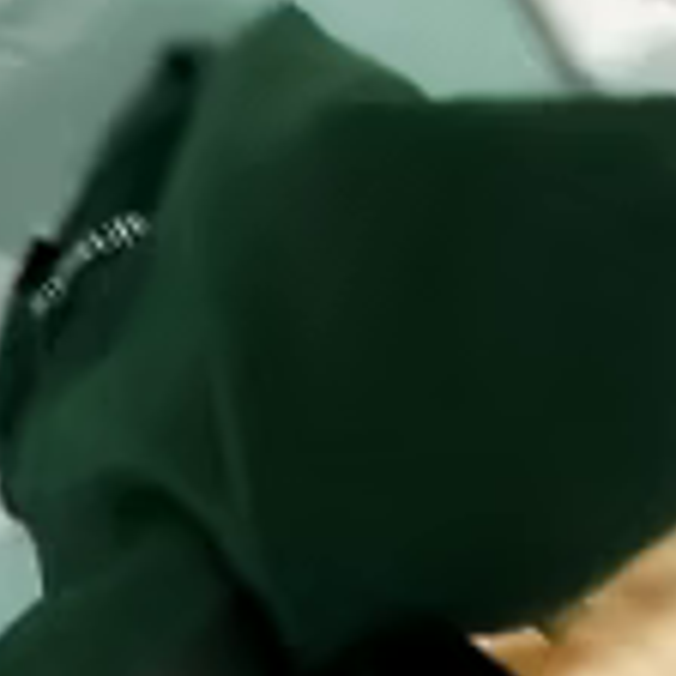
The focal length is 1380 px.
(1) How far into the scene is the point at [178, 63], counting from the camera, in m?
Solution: Estimated at 0.460m.
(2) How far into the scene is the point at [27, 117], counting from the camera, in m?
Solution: Estimated at 0.464m.
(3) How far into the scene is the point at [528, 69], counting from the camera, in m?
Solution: Estimated at 0.464m.
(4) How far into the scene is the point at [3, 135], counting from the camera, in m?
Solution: Estimated at 0.465m.
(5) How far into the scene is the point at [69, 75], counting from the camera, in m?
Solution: Estimated at 0.464m.
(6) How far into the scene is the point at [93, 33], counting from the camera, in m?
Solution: Estimated at 0.463m.
